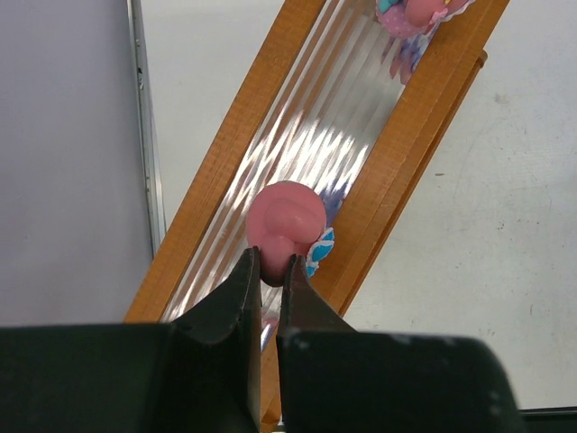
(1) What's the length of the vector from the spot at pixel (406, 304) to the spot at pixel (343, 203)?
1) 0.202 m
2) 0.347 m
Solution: 2)
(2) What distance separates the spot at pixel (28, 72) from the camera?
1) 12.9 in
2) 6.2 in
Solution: 1)
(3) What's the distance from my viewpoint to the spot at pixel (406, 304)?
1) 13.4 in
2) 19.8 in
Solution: 2)
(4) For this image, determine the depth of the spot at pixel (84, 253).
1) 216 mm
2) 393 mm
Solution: 2)
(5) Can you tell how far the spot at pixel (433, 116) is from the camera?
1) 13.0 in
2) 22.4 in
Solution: 1)
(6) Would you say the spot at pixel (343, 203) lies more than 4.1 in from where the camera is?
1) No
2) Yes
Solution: 2)
